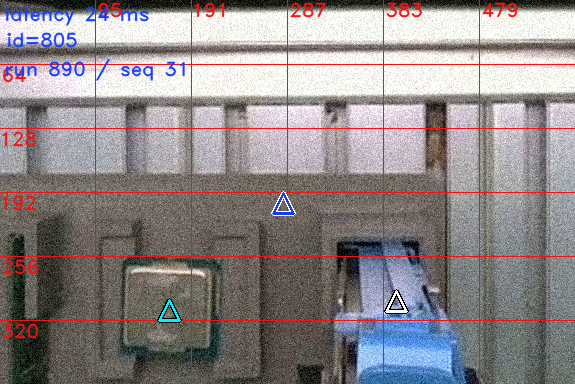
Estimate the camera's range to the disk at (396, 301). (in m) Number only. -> 0.175
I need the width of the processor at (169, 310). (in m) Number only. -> 0.036
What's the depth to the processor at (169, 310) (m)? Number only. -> 0.262
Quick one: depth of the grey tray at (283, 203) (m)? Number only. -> 0.273
